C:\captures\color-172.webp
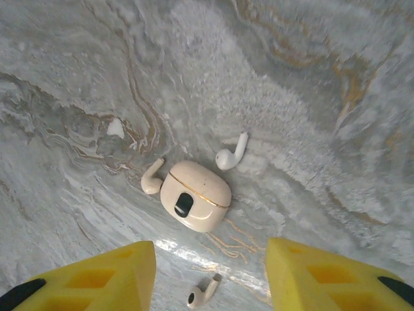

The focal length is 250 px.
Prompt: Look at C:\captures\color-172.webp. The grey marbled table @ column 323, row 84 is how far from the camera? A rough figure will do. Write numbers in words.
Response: One hundred sixty-nine millimetres

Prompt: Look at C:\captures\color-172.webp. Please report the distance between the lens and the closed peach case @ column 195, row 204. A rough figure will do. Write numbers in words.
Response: One hundred eighty millimetres

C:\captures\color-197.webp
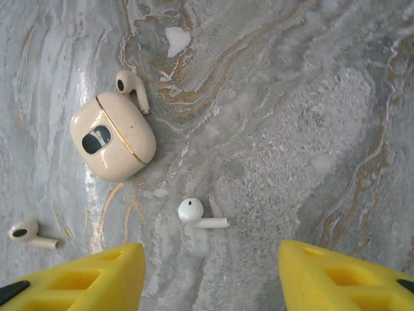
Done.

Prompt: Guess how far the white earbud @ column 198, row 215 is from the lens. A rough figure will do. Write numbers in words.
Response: One hundred fifty-nine millimetres

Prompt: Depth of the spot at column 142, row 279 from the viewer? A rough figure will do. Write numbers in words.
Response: Eighty-nine millimetres

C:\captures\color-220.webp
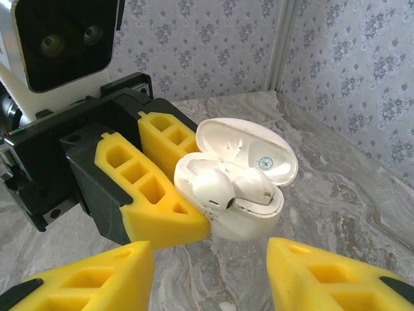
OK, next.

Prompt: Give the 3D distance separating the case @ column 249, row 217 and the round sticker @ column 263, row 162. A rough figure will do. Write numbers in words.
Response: Twenty-six millimetres

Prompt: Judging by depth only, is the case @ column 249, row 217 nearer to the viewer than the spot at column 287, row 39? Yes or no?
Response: Yes

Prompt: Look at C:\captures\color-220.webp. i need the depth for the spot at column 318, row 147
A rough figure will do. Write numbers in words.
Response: Five hundred fifty-seven millimetres

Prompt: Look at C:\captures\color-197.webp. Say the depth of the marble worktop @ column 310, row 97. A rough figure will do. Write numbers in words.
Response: One hundred sixty-three millimetres

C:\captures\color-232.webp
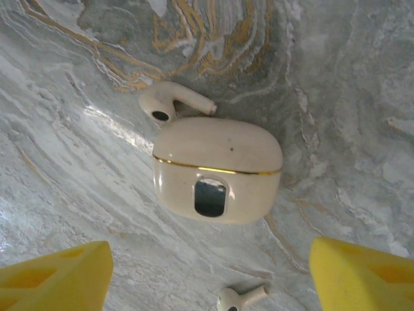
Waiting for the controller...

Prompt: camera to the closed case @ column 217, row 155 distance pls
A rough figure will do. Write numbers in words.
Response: Ninety-three millimetres

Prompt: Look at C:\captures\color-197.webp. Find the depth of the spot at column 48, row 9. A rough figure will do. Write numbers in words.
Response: One hundred eighty-five millimetres

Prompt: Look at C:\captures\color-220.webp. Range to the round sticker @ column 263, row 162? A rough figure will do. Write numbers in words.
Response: One hundred ten millimetres

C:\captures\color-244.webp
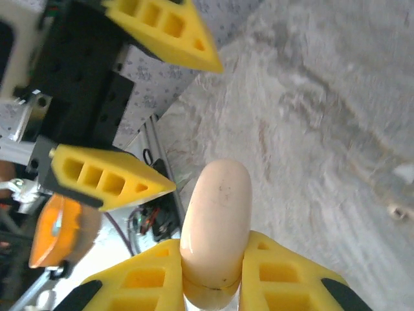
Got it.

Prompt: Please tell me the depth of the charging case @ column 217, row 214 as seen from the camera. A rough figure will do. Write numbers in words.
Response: Eighty-one millimetres

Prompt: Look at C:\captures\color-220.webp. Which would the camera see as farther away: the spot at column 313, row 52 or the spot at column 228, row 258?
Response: The spot at column 313, row 52

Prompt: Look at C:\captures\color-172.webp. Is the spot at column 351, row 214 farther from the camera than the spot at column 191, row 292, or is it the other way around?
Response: The spot at column 191, row 292

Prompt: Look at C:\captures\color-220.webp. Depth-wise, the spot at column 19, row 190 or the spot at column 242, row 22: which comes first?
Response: The spot at column 19, row 190

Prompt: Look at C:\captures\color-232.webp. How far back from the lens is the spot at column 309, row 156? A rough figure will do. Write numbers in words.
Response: One hundred twelve millimetres

